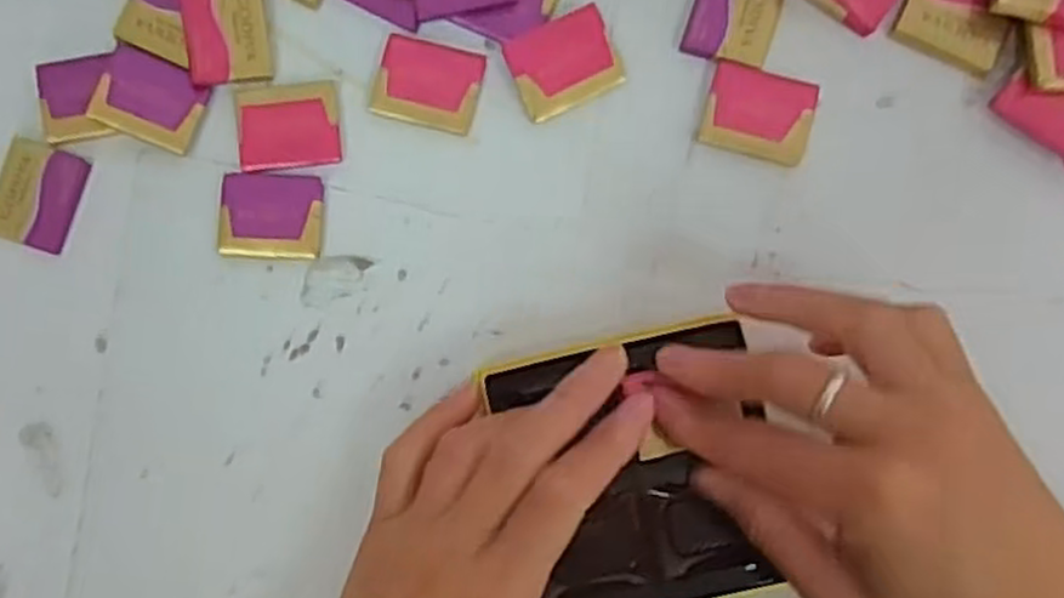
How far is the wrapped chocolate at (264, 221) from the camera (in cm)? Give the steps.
Endpoints: (218, 216), (324, 216)
True span ≈ 4.1 cm
Span in pixels = 324 - 218 = 106 px
Focal length ≈ 920 px
Distance from the camera = focal length · true span / span in pixels = 920 · 4.1 / 106 = 35.6 cm
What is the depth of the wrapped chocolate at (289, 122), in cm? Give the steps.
Endpoints: (237, 126), (340, 126)
True span ≈ 4.0 cm
Span in pixels = 340 - 237 = 103 px
Distance from the camera = focal length · true span / span in pixels = 920 · 4.0 / 103 = 35.7 cm
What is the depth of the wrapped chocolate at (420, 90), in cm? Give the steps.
Endpoints: (376, 73), (478, 100)
True span ≈ 4.1 cm
Span in pixels = √((478 - 376)² + (100 - 73)²) = 106 px
Distance from the camera = focal length · true span / span in pixels = 920 · 4.1 / 106 = 35.6 cm
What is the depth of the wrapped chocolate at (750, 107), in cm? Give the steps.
Endpoints: (705, 100), (812, 129)
True span ≈ 4.2 cm
Span in pixels = √((812 - 705)² + (129 - 100)²) = 111 px
Distance from the camera = focal length · true span / span in pixels = 920 · 4.2 / 111 = 34.8 cm
